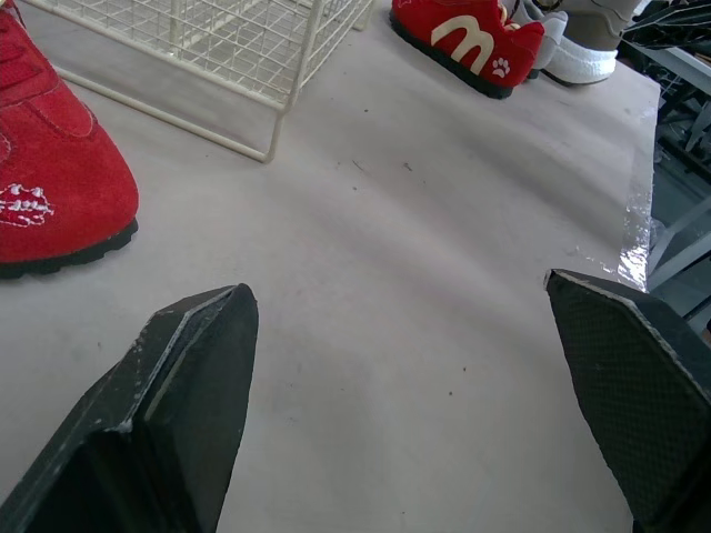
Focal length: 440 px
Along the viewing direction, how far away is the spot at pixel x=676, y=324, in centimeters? 6.8
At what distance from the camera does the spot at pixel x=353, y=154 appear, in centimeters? 26.9
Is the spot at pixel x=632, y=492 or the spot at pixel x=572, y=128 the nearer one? spot at pixel x=632, y=492
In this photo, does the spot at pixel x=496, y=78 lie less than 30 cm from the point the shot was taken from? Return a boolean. False
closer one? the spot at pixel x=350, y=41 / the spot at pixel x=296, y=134 spot at pixel x=296, y=134
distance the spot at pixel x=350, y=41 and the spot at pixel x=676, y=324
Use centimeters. 37.0
